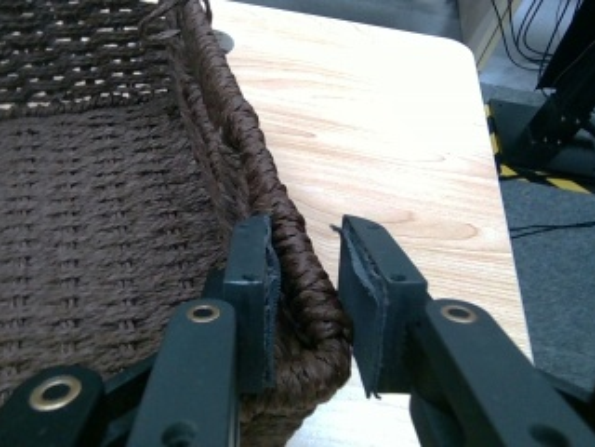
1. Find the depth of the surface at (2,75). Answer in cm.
Roughly 24.9 centimetres from the viewpoint.
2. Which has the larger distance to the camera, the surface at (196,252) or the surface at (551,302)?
The surface at (551,302) is the more distant one.
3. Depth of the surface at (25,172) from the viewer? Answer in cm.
About 23.8 centimetres from the camera.
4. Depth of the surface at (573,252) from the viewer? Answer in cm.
Looks like 108.7 centimetres.
